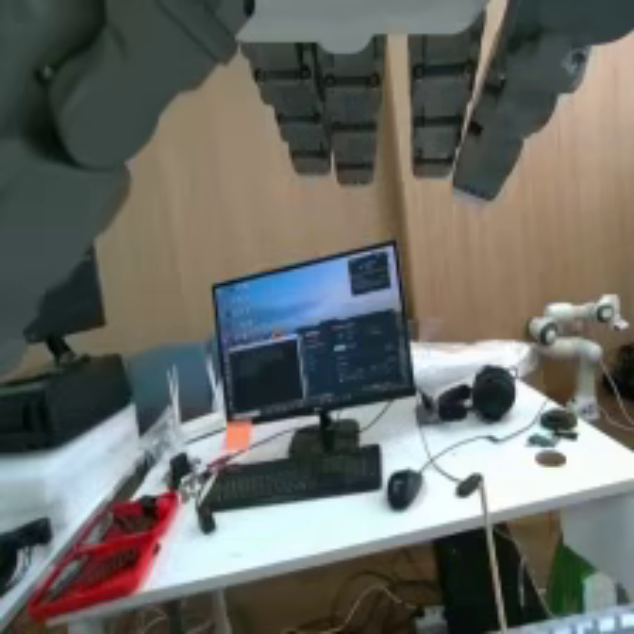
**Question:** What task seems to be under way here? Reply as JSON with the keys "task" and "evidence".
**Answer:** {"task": "unclear; no object is visibly being handled", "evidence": "the gripper's fingers hang above the workspace and aren't seen touching anything"}

**Question:** Which one is closer up, the monitor located at (315, 332) or the point at (567, 174)?
**Answer:** monitor located at (315, 332)

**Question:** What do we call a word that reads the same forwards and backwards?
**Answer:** It is called a palindrome.

**Question:** What distance is the white desk located at (326, 525) from the camera at? Measure in feet. Number only.
**Answer:** 2.6

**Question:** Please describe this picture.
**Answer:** Beneath dark robot fingers at the top of the view, a white desk holds a lit screen, a black keyboard, a mouse, headphones and a red tray of tools, with a small white robot arm off to the right and wood-panelled walls behind.

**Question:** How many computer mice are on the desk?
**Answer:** Just one

